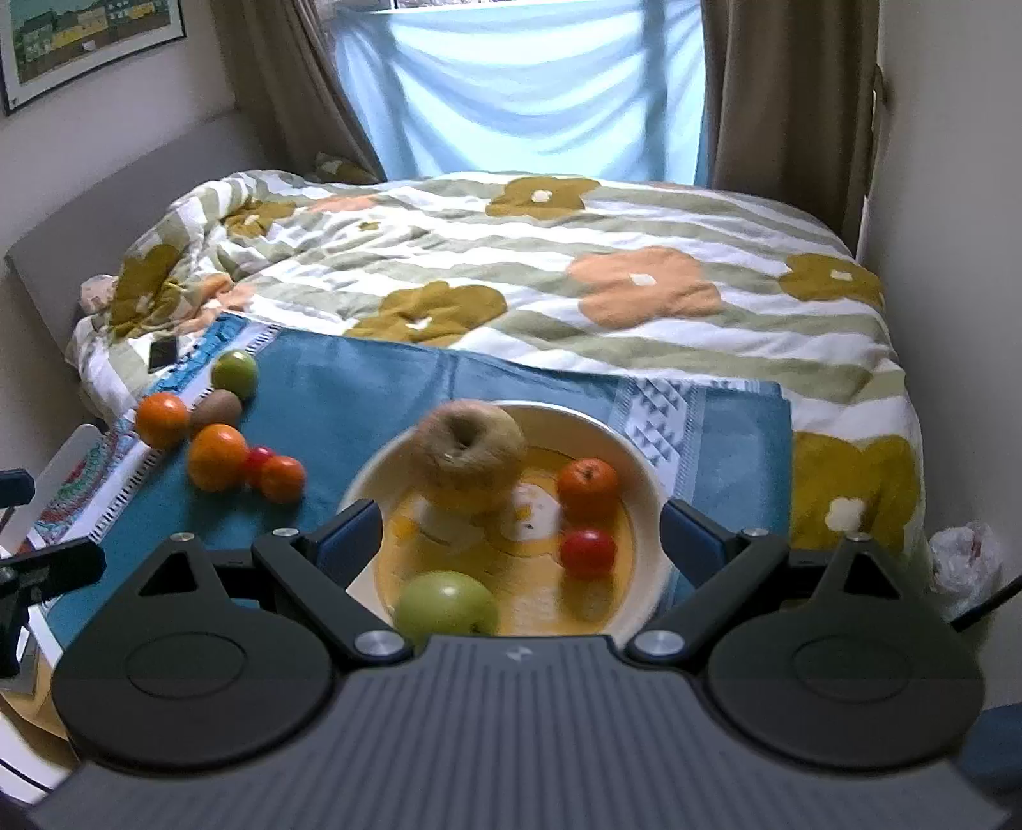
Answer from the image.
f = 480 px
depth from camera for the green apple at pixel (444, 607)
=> 214 millimetres
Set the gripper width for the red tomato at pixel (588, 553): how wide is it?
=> 33 millimetres
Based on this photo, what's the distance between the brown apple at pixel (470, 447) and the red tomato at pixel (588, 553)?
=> 92 millimetres
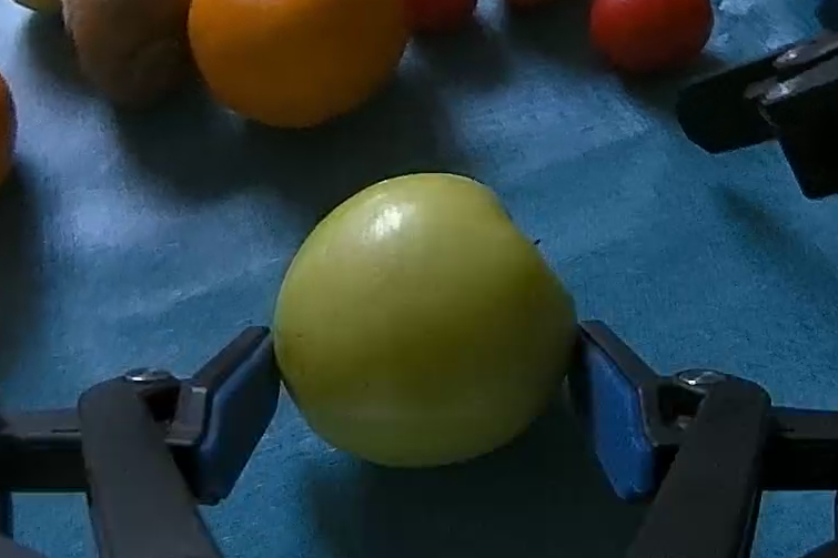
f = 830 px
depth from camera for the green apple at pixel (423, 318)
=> 126 millimetres
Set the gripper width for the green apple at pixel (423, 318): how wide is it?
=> 49 millimetres
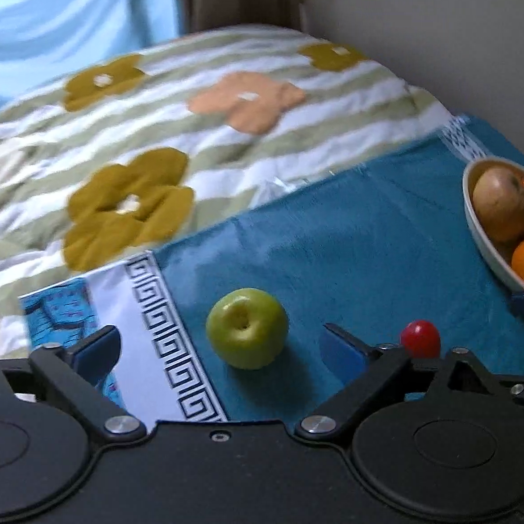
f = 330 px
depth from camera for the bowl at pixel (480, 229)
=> 234 millimetres
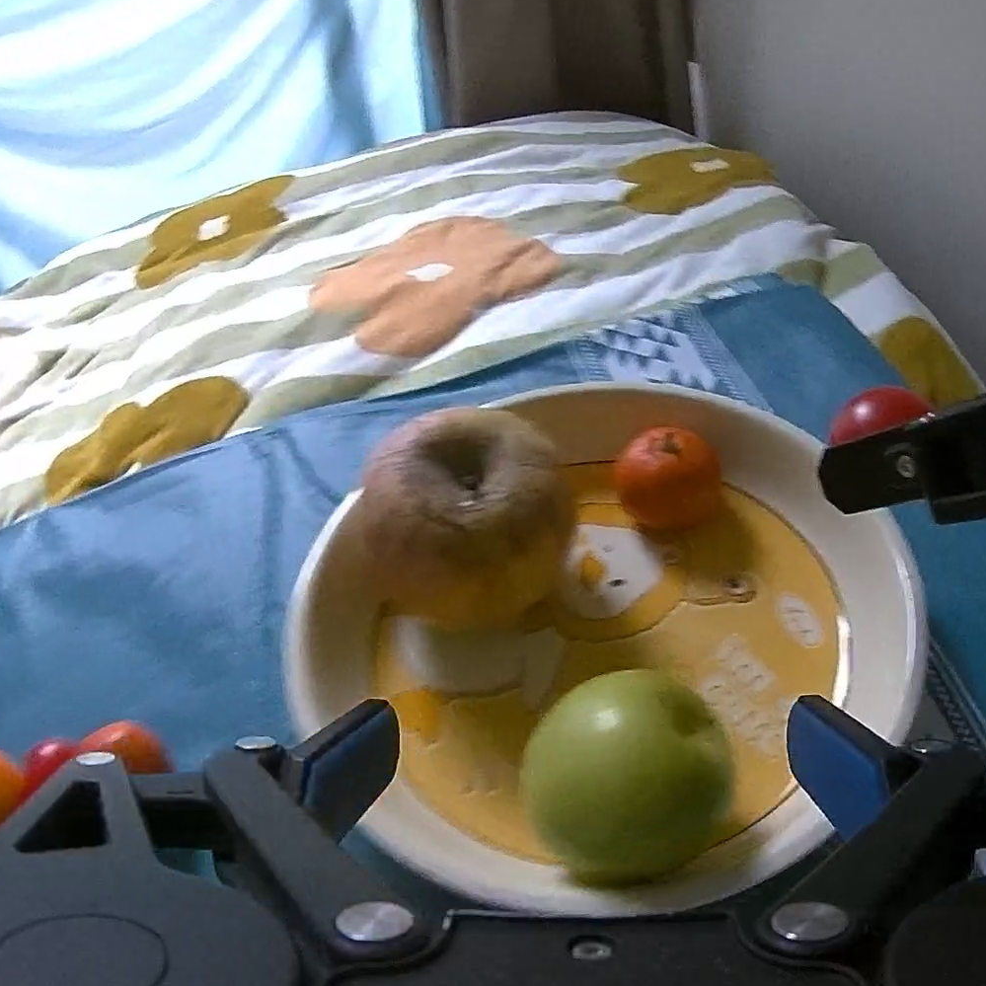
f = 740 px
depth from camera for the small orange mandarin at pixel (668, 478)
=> 262 millimetres
